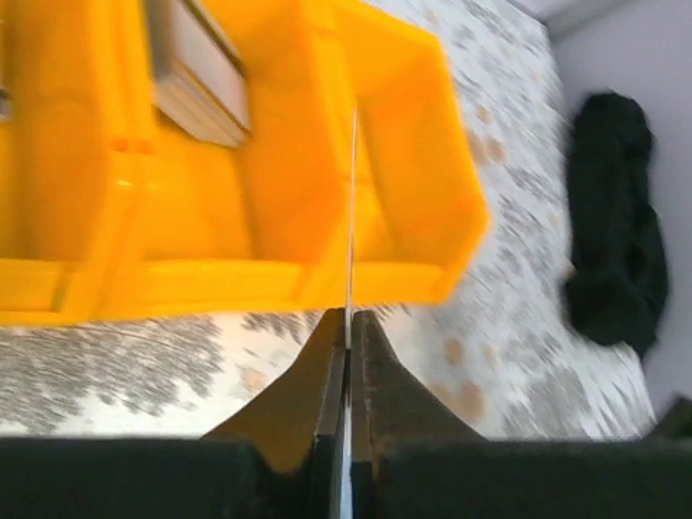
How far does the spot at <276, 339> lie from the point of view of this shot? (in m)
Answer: 0.354
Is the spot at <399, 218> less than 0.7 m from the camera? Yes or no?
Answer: Yes.
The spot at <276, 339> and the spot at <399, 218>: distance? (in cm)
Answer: 13.7
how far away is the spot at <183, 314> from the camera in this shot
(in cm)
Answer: 31.8
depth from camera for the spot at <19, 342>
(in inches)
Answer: 10.3
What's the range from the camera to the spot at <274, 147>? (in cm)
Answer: 34.6
